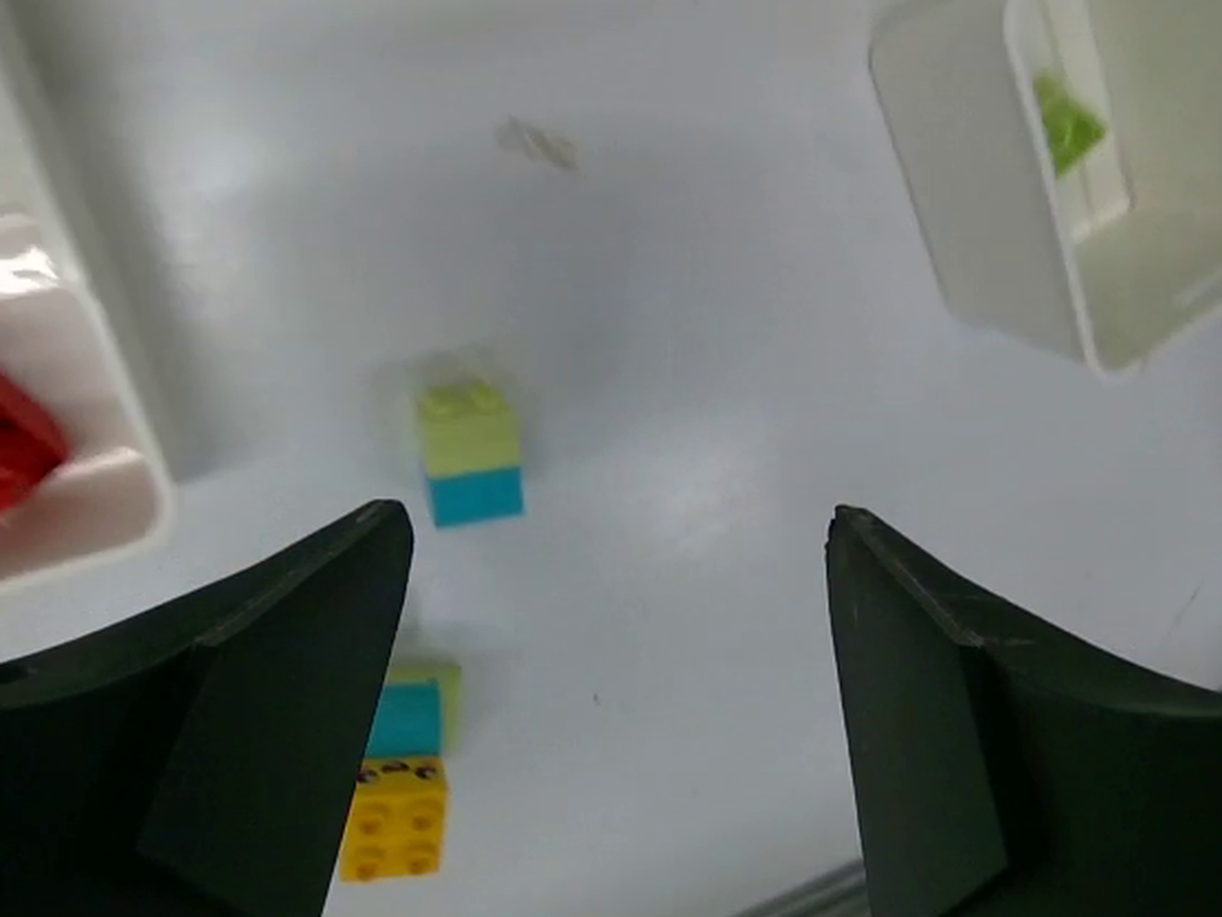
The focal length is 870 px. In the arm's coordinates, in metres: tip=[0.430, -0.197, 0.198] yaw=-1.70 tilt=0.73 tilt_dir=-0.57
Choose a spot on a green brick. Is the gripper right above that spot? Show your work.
Green brick: pixel (469, 425)
Going straight down, the gripper lands at: (447, 365)
Gap right in the image ≈ 0.002 m
Gap up in the image ≈ -0.016 m
Image right, in the arm's axes = (cos(yaw), sin(yaw)) = (cos(-1.70), sin(-1.70)) = (-0.129, -0.992)
Image up, in the arm's axes = (-sin(yaw), cos(yaw)) = (0.992, -0.129)
Move = gap right × image right + gap up × image up = 0.002 × (-0.129, -0.992) + (-0.016) × (0.992, -0.129) = (-0.016, 0.000) m
New position = tip + move = (0.430, -0.197) + (-0.016, 0.000) = (0.414, -0.197) m
Length of the move = √((-0.016)² + 0.000²) = 0.016 m
Lined up (within 0.02 m)? 0.016 < 0.02, so yes
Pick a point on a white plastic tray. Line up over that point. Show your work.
White plastic tray: pixel (25, 286)
Going straight down, the gripper lands at: (447, 365)
Gap right in the image ≈ -0.128 m
Gap up in the image ≈ 0.031 m
Image right, in the arm's axes = (cos(yaw), sin(yaw)) = (cos(-1.70), sin(-1.70)) = (-0.129, -0.992)
Image up, in the arm's axes = (-sin(yaw), cos(yaw)) = (0.992, -0.129)
Move = gap right × image right + gap up × image up = -0.128 × (-0.129, -0.992) + 0.031 × (0.992, -0.129) = (0.047, 0.123) m
New position = tip + move = (0.430, -0.197) + (0.047, 0.123) = (0.477, -0.074) m
Length of the move = √(0.047² + 0.123²) = 0.132 m
Already lined up (within 0.02 m)? 0.132 ≥ 0.02, so no
